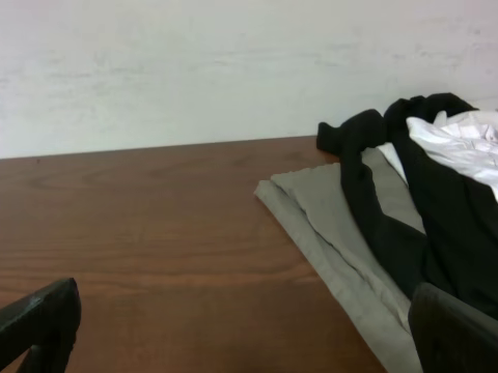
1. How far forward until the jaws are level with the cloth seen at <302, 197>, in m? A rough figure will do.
0.29 metres
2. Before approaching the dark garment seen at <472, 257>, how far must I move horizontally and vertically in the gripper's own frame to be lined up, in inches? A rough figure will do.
right: 8 inches / down: 4 inches
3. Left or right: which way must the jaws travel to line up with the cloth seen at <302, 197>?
right
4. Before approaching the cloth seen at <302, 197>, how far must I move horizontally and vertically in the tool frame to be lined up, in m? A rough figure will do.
right: 0.07 metres / down: 0.11 metres
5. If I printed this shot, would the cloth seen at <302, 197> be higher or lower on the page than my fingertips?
higher
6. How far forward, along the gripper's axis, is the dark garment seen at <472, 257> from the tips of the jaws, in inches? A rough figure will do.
7 inches
